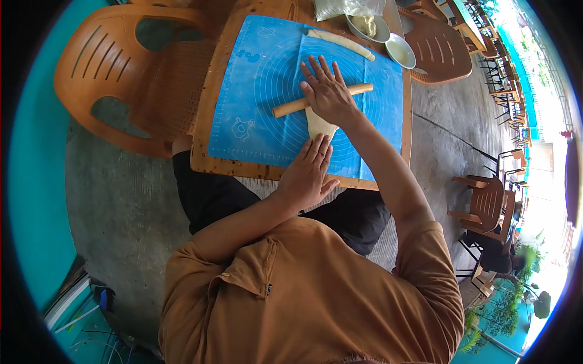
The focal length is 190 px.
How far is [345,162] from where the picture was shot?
439 mm

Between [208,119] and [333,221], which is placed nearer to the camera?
[208,119]

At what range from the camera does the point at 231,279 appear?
0.694 ft

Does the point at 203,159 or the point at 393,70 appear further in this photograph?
the point at 393,70

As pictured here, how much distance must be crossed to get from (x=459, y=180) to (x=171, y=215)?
2527 millimetres

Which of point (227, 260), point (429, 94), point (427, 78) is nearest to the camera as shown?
point (227, 260)

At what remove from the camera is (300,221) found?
0.411 m

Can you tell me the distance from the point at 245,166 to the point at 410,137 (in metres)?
0.483

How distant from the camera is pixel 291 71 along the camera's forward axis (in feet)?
1.253

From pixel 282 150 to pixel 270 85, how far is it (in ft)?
0.501

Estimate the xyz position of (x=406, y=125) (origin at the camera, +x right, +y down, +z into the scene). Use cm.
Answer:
(33.9, -17.0, 48.2)

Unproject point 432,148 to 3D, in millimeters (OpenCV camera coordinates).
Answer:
(1181, -286, 1271)

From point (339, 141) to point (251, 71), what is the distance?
0.859 feet

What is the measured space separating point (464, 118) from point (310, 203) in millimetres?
2302

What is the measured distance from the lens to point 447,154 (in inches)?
52.08

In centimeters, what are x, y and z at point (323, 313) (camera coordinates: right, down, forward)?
(3.4, 16.0, 18.2)

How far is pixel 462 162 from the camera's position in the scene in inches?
55.19

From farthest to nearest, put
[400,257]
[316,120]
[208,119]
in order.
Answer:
[316,120] → [208,119] → [400,257]

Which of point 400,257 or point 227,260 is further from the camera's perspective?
point 227,260

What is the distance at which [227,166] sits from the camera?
1.239 feet

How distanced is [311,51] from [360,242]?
1.770 feet

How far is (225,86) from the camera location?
354 millimetres

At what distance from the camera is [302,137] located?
0.404 meters
